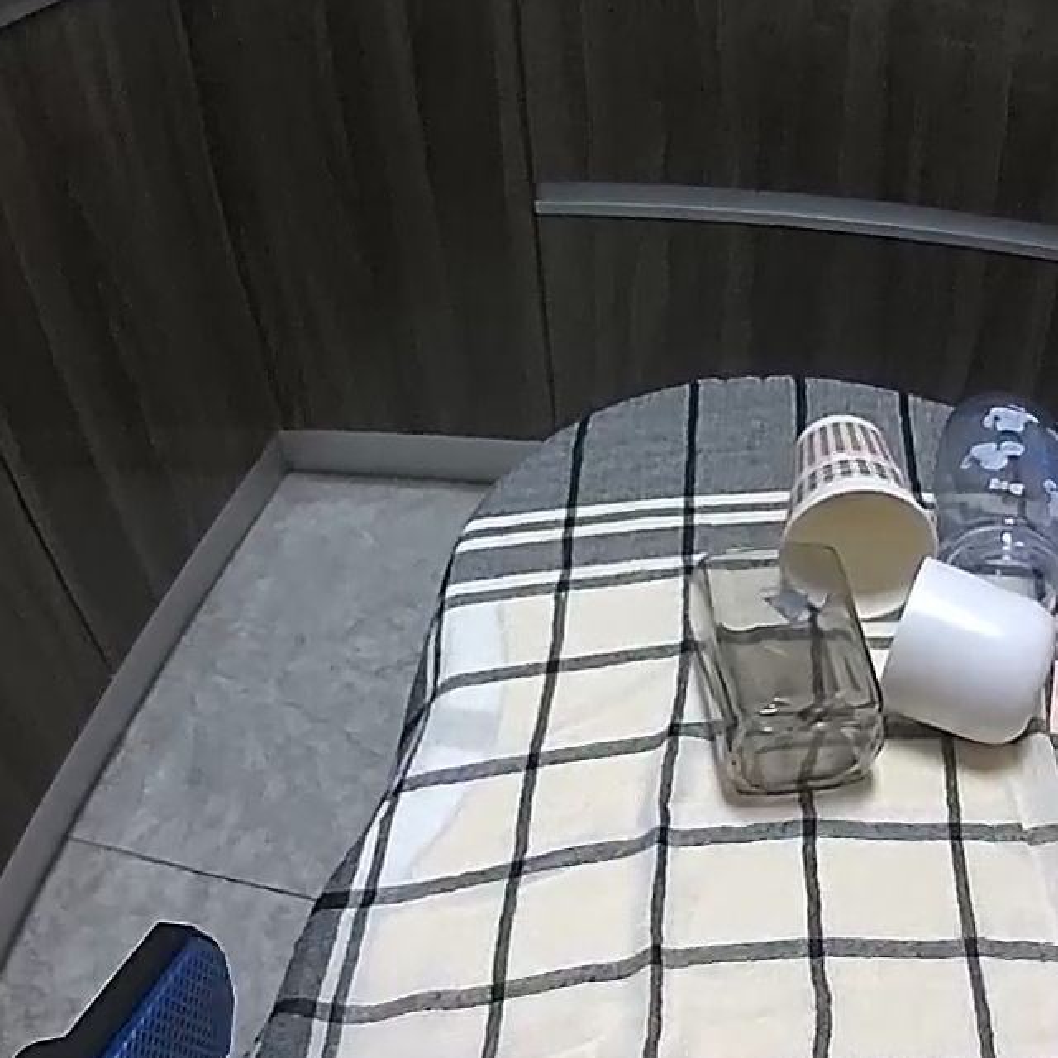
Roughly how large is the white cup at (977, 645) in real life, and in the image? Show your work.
True span ≈ 6.4 cm
Opposite edges: (947, 731), (999, 586)
Span in the image = √((999 − 947)² + (731 − 586)²) = 154 px
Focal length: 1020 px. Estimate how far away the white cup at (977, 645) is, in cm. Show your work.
Distance from the camera = focal length × true span / span in the image = 1020 × 6.4 / 154 = 42.4 cm
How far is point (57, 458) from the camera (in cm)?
85.9
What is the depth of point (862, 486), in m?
0.448
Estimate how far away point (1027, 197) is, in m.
0.909
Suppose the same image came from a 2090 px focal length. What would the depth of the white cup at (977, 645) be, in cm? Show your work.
Distance from the camera = focal length × true span / span in the image = 2090 × 6.4 / 154 = 86.9 cm
